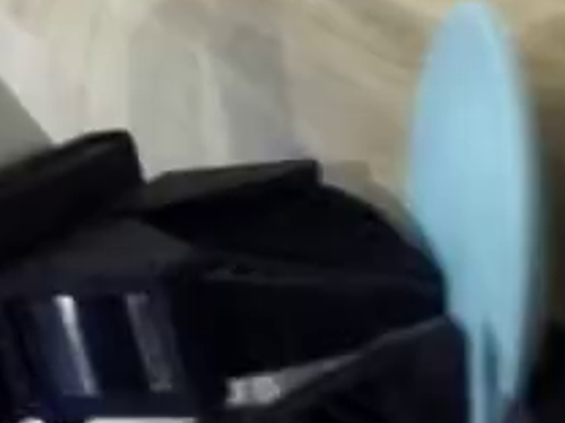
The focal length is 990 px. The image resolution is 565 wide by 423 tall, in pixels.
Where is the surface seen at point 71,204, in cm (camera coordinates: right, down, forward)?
(-5.4, -0.1, 28.1)

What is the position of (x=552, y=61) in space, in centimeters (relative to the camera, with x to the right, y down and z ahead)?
(6.7, -3.8, 24.2)

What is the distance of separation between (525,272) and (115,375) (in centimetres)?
10.8

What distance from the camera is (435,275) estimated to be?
9.51 inches

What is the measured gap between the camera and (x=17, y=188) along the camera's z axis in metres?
0.267

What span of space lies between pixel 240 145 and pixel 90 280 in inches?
5.45

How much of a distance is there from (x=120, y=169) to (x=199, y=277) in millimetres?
81

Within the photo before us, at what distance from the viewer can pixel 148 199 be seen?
28.8 cm

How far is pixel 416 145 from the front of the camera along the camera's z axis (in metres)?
0.263

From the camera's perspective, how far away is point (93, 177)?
0.292 meters

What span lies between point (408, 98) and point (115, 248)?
0.304 ft

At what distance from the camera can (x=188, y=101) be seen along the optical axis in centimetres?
39.8

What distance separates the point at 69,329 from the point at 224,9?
17.4 cm

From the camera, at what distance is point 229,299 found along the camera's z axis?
0.762ft

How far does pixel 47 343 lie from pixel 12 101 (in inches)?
3.47

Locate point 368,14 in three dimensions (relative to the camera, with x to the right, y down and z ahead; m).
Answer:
(0.026, -0.060, 0.306)

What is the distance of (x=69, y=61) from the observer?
49.7 cm

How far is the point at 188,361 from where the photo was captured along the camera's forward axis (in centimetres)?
23.0
